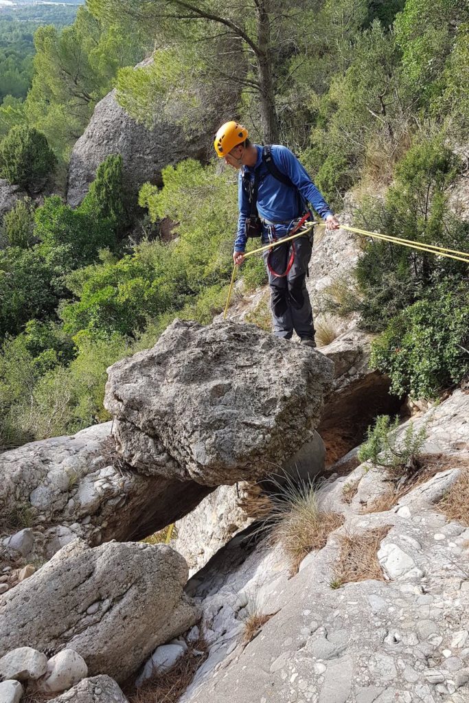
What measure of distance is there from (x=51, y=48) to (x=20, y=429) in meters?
30.5

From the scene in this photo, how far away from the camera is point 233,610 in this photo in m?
3.38

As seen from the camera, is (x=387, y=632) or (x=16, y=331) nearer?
(x=387, y=632)

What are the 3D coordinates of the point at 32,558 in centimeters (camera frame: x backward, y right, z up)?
(-360, -140, -144)

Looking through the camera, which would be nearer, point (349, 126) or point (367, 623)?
point (367, 623)

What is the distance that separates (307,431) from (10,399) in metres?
4.64

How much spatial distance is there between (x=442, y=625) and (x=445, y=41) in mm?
10313

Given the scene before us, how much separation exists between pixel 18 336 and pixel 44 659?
32.8 feet

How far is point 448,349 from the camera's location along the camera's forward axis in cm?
477

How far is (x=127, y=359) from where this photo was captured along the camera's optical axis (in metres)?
4.27

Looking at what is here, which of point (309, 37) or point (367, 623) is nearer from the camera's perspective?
point (367, 623)

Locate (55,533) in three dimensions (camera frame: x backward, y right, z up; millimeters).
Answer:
(-3814, -1318, -1341)

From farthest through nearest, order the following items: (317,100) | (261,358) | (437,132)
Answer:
(317,100), (437,132), (261,358)

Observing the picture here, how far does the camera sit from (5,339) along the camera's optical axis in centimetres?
1242

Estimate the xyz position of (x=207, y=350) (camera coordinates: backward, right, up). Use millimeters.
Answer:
(-4070, -216, 8)

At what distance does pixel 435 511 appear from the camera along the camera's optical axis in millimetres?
3168

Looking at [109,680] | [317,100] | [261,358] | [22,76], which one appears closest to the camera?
[109,680]

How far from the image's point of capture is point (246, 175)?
4.77m

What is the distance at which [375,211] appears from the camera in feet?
20.7

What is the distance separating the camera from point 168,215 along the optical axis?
14.5 meters

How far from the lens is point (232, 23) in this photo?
30.6ft

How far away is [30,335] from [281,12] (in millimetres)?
8400

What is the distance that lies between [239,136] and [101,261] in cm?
1330
